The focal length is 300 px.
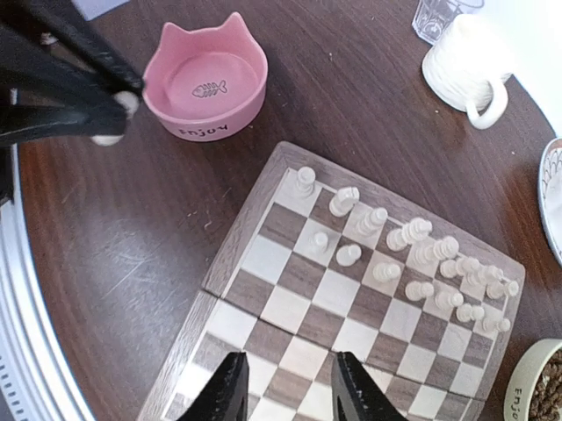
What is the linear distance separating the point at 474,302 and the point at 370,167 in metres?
0.17

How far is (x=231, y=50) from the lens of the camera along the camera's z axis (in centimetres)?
29.9

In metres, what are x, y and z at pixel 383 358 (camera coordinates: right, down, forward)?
(0.079, 0.122, 0.212)

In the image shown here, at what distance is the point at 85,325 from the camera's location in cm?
22.6

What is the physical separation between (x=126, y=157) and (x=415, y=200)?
11.66 inches

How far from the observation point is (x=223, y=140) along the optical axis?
284 millimetres

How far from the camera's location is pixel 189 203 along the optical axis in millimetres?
265

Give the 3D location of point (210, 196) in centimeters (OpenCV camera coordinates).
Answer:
(-6.9, -1.1, 26.8)

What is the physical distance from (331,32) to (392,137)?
16.5 centimetres

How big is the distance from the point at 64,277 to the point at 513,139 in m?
0.56

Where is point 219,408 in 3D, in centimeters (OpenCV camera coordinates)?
(-1.7, 5.0, 6.2)

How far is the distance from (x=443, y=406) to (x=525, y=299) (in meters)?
0.16

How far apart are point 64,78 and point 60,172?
0.870 ft

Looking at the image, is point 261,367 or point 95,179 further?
point 95,179

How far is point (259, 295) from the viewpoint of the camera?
0.22m

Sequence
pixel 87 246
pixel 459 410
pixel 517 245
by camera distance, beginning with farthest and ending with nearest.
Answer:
pixel 517 245 > pixel 87 246 > pixel 459 410

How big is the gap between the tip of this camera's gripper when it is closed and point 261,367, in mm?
135

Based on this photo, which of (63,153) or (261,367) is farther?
(63,153)

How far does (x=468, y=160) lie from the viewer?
29.5 cm

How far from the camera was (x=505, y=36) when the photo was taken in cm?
34.0

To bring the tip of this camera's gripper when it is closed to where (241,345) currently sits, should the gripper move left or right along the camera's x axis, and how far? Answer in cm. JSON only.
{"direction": "left", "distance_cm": 3.6}

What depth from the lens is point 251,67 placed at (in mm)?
296

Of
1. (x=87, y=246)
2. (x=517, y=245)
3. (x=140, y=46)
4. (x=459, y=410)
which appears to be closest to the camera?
(x=459, y=410)

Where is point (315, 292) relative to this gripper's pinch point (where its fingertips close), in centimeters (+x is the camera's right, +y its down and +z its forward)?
(2.2, 1.1, 13.3)

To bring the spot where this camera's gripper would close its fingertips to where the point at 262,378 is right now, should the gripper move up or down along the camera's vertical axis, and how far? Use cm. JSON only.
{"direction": "down", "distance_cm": 7.7}

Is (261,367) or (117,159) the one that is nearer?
(261,367)

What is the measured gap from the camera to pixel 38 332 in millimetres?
217
